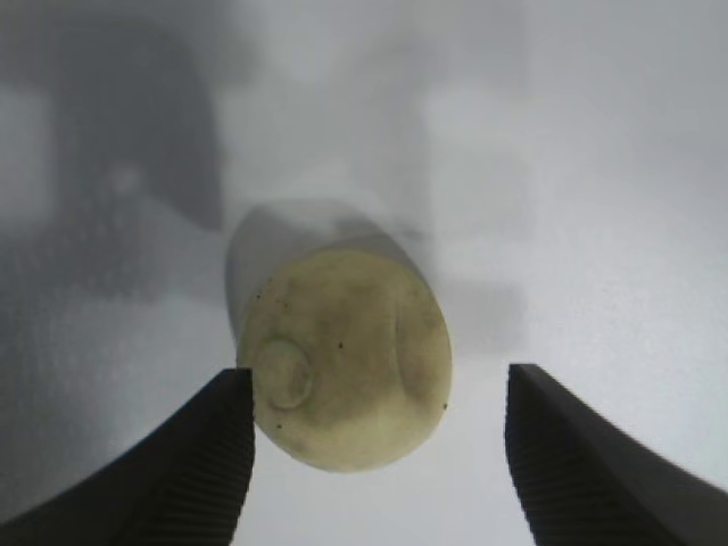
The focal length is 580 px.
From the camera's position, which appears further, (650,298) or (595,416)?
(650,298)

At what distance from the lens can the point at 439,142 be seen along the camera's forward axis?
16.1cm

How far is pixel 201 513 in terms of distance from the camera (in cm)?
8.8

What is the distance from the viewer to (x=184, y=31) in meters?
0.16

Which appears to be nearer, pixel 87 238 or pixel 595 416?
pixel 595 416

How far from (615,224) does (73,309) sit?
0.534 feet

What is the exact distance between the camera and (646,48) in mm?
155

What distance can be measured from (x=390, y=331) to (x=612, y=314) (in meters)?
0.07

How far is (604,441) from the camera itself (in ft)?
0.28

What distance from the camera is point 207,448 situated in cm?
9.0

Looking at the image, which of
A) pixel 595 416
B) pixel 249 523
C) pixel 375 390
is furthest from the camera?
pixel 249 523

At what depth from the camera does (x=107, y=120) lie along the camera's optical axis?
0.17 meters

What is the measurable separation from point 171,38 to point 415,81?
0.231 ft

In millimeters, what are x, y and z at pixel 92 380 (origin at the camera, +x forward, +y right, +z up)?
(177, -87, -37)

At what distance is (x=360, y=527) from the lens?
178 mm

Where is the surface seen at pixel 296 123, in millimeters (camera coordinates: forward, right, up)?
(162, -22, 39)

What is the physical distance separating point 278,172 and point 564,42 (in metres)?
0.09

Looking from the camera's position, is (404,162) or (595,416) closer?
(595,416)

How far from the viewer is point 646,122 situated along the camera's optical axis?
0.16 metres

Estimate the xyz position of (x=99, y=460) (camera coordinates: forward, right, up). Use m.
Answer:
(0.180, -0.087, -0.063)

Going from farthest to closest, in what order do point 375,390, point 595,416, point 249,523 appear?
point 249,523
point 375,390
point 595,416

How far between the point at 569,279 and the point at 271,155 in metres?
0.09
